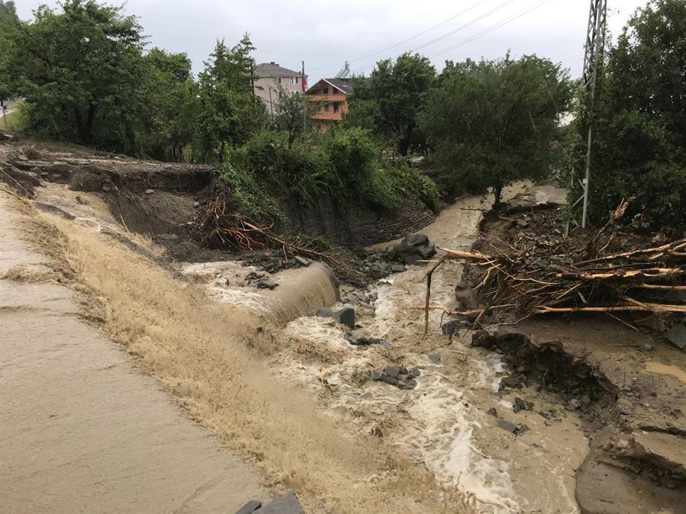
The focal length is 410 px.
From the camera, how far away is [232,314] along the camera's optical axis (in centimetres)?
864

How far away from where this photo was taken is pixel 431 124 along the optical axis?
21307mm

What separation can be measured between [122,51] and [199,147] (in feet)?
18.1

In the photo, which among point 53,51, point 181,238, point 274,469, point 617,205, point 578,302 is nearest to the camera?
point 274,469

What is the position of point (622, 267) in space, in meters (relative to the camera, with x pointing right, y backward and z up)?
(5.76, -8.49, -0.21)

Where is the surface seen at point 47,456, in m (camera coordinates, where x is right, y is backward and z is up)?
(-2.43, -3.38, -1.64)

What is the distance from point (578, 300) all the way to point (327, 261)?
8146 mm

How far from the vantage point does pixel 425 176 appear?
87.2ft

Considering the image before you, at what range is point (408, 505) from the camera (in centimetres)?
471

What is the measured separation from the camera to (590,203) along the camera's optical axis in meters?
11.7

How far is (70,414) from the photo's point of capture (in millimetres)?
3807

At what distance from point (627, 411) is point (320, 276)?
7905 mm

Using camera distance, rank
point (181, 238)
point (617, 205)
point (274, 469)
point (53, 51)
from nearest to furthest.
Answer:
point (274, 469) < point (617, 205) < point (181, 238) < point (53, 51)

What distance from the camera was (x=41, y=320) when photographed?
491cm

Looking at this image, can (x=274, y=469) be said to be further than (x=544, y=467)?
No

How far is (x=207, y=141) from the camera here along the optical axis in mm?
19091

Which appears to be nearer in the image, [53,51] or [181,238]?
[181,238]

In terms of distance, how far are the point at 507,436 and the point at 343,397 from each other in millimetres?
2847

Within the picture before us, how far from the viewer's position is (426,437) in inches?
271

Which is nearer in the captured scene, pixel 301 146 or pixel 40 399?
pixel 40 399

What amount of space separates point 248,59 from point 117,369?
22606 millimetres

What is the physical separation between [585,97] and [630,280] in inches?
234

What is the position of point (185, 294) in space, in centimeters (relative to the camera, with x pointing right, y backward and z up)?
(-321, -836, -77)
